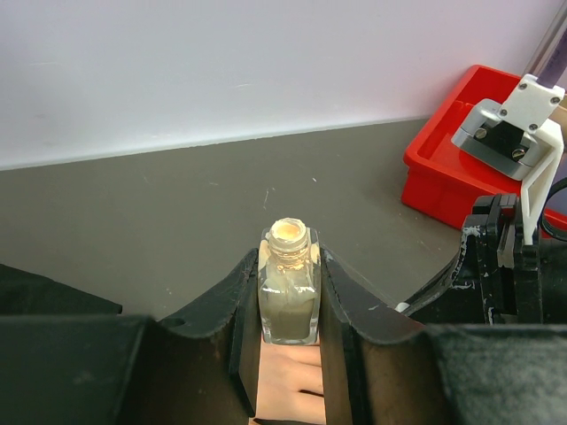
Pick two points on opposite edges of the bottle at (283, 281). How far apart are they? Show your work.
Actual size ≈ 1.9 cm
Edges: (259, 281), (320, 281)
Size in the image = 320 - 259 = 61 px
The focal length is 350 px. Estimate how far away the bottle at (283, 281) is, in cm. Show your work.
Depth = focal length × actual size / size in the image = 350 × 1.9 / 61 = 10.9 cm
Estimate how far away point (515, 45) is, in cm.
68.2
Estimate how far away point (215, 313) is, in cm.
8.1
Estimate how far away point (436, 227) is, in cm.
43.8
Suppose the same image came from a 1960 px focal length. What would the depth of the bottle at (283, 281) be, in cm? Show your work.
Depth = focal length × actual size / size in the image = 1960 × 1.9 / 61 = 61.0 cm
